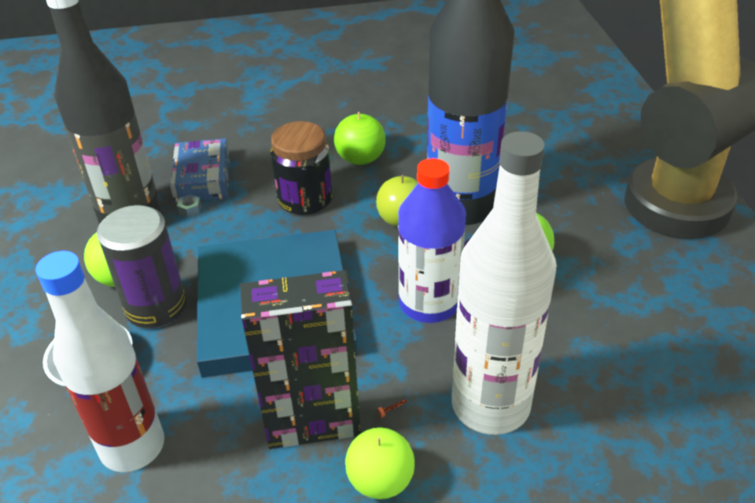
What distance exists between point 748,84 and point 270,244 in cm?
54.6

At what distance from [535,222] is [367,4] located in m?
0.91

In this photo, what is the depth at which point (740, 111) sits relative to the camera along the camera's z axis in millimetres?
826

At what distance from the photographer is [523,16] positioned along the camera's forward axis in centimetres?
134.3

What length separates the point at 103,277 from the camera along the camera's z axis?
33.49 inches

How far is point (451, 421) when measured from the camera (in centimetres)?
74.2

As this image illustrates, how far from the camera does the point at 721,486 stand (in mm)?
686

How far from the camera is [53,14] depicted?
0.78 meters

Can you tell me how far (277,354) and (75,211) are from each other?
47.9 centimetres

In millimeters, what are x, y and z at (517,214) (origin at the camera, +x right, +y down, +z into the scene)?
(103, -27, 577)

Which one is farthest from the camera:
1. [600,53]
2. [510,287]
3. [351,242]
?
[600,53]

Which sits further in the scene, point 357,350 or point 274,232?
point 274,232

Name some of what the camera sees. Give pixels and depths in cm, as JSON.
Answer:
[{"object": "bottle", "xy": [100, 369], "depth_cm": 61.8}, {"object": "can", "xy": [142, 266], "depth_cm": 77.3}]

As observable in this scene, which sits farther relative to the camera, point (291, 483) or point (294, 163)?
point (294, 163)

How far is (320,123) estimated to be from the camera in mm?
1116

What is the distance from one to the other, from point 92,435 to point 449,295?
1.200 feet

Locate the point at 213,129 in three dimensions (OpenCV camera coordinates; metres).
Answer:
(-0.232, -0.173, 1.113)

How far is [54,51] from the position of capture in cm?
129.1
